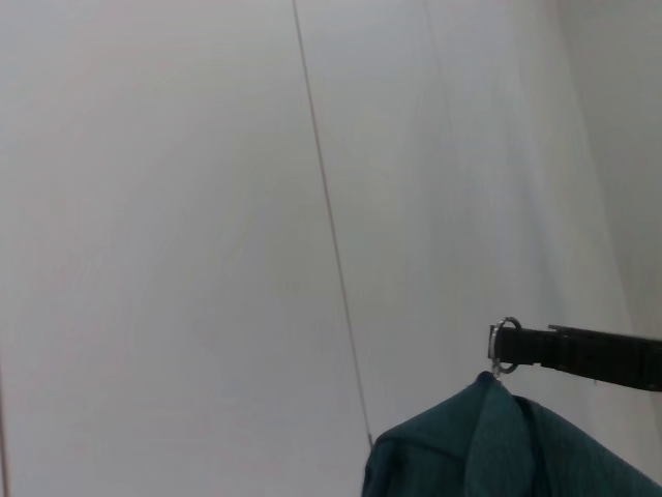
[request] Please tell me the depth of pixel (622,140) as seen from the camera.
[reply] approximately 160.5 cm
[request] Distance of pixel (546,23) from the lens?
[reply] approximately 159.2 cm
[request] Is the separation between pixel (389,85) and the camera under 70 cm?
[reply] no
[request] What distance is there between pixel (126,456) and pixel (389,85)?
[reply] approximately 62.7 cm
